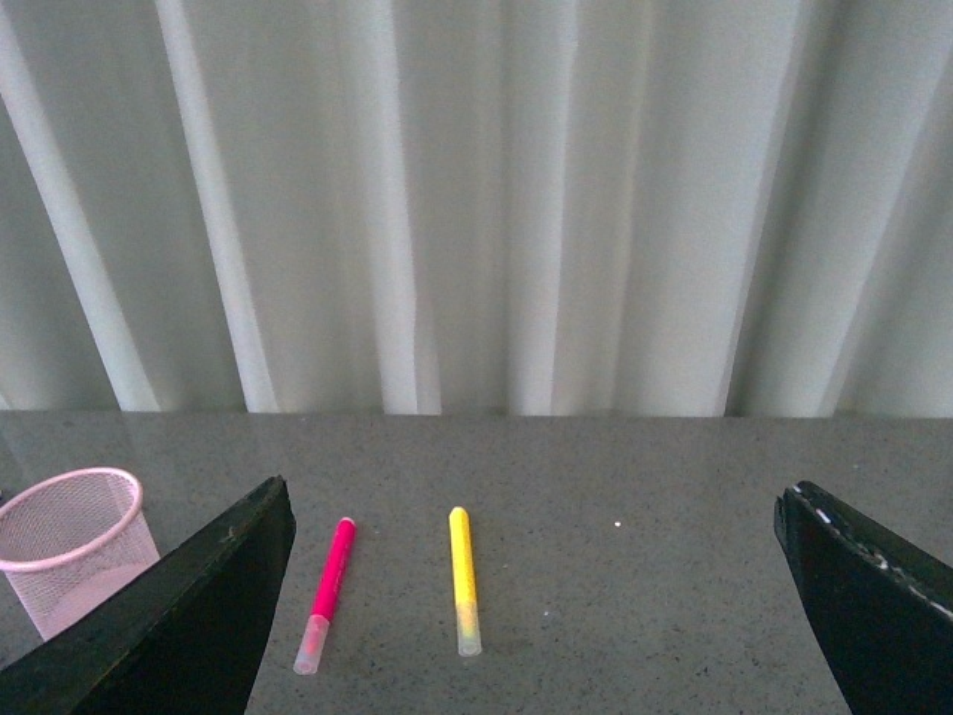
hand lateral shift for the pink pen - 11.9 cm left
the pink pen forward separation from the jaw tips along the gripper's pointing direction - 21.3 cm
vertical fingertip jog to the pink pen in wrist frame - 28.8 cm down
